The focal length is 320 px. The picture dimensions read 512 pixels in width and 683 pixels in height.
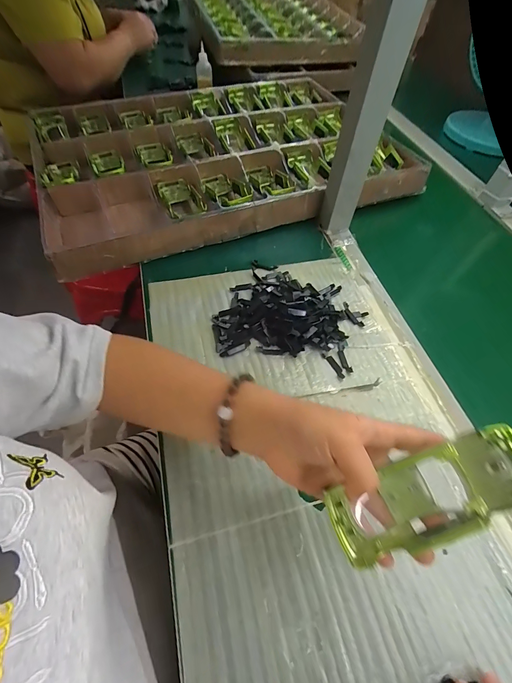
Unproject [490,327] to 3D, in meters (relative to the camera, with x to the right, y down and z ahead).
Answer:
(0.541, -0.033, 0.730)

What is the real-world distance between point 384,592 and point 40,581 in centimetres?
26.2

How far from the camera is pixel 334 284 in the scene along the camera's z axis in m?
0.46

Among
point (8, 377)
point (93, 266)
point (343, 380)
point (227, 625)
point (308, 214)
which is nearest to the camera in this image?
point (8, 377)

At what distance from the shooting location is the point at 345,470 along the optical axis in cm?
20.7

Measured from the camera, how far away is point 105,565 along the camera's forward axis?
24.4cm

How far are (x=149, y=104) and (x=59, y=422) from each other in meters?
0.68

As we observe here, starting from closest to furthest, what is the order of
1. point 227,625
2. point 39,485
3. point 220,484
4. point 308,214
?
point 39,485, point 227,625, point 220,484, point 308,214

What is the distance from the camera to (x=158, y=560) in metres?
0.36

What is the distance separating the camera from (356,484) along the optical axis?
0.20 m

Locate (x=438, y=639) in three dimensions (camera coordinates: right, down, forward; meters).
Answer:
(0.148, 0.241, 0.256)

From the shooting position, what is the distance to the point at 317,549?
283 millimetres

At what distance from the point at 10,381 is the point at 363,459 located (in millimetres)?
250

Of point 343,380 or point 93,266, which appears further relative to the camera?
point 93,266

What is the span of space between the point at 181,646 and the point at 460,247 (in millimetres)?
821

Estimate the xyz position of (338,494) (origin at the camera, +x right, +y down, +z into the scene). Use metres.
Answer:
(0.061, 0.113, 0.234)

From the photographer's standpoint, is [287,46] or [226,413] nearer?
[226,413]

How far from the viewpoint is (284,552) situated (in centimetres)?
28.1

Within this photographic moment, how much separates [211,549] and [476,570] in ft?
0.77

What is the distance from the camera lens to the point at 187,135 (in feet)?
2.05

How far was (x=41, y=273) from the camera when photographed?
57.79 inches

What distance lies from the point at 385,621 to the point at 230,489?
165mm

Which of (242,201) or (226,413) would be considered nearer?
(226,413)
